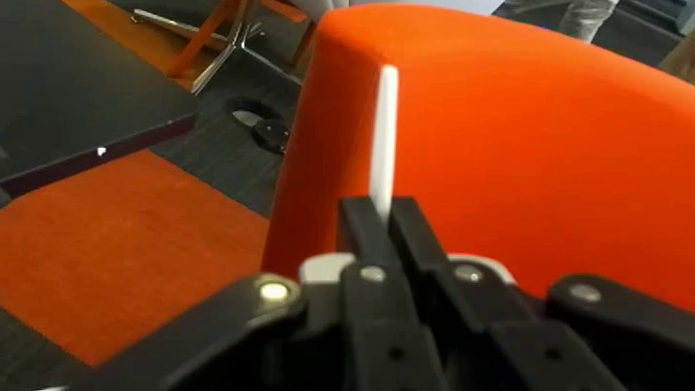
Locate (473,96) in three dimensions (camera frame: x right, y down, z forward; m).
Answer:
(0.132, -0.108, 0.785)

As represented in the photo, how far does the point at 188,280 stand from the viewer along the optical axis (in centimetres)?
140.5

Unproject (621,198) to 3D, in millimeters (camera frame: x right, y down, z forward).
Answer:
(323, 2, 907)

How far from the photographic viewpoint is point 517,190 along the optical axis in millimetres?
904

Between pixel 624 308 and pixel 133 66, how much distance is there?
1.345 ft

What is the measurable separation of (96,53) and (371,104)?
302 millimetres

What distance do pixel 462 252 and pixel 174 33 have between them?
152.3 cm

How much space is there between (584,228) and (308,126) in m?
0.395

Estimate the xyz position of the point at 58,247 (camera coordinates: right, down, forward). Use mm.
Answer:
(-556, 102, 1311)

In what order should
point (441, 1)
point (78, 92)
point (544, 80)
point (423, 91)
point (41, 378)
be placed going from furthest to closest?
point (441, 1) > point (41, 378) > point (544, 80) > point (423, 91) > point (78, 92)

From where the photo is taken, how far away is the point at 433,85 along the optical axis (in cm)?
73.8

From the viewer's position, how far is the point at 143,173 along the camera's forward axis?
1596 mm

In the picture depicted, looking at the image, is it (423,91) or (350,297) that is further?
(423,91)

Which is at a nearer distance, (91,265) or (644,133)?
(644,133)

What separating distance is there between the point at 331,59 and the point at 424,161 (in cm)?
17.8

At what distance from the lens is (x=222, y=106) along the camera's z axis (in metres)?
1.972

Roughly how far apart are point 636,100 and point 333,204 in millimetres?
368

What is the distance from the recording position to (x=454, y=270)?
133 mm

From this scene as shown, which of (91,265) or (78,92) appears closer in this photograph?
(78,92)

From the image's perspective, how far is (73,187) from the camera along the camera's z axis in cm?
145.8

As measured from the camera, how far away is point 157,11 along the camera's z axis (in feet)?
7.454

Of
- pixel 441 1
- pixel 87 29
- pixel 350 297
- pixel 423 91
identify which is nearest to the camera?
pixel 350 297

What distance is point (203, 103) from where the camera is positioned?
1.935 meters
